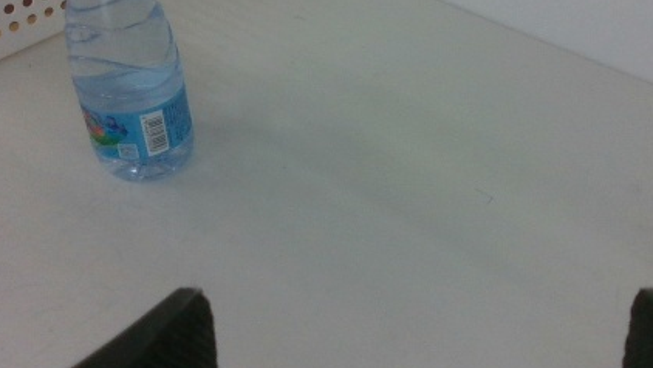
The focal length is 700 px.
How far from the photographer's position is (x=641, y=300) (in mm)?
108

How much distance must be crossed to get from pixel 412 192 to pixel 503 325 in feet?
0.38

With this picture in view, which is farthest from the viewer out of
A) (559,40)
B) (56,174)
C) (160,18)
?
(559,40)

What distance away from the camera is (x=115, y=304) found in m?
0.42

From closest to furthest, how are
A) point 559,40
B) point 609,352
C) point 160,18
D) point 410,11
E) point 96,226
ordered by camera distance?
point 609,352, point 160,18, point 96,226, point 559,40, point 410,11

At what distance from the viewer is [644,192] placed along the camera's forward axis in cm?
46.9

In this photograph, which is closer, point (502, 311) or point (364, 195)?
point (502, 311)

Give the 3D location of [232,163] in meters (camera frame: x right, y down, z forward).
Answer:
(-0.065, -0.015, 0.498)

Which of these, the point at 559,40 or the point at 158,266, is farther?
the point at 559,40

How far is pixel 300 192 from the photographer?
47.6 centimetres

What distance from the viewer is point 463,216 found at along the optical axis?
45.7 cm

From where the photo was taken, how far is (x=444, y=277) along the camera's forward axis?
1.382ft

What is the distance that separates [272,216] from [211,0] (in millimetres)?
282

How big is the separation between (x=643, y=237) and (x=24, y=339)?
371mm

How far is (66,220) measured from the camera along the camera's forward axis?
1.517 feet

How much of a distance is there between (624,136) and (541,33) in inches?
5.76

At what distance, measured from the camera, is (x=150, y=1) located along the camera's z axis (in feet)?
1.35

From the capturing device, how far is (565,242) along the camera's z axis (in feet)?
1.44

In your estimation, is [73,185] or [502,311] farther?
[73,185]

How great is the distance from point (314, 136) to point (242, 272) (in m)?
0.13

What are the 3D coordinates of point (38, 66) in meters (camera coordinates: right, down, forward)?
(-0.230, -0.095, 0.582)

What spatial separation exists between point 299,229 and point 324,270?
0.04 metres

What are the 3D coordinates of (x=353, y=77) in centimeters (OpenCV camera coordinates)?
(2.2, -8.7, 56.9)
